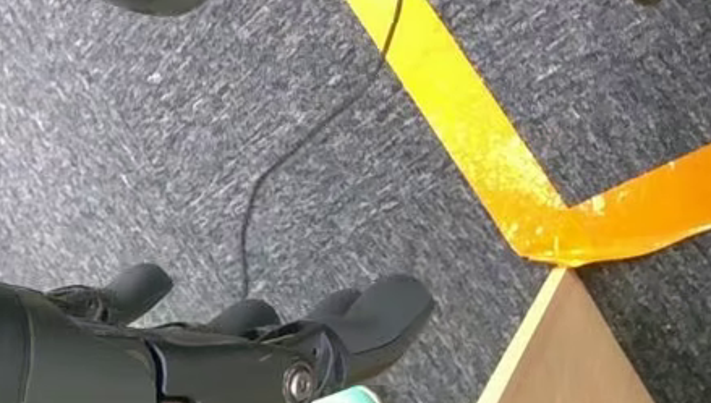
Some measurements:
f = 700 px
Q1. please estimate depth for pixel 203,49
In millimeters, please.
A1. Approx. 639 millimeters.

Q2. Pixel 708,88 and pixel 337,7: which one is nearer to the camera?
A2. Pixel 708,88.

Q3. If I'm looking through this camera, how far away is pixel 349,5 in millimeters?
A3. Approx. 580 millimeters.

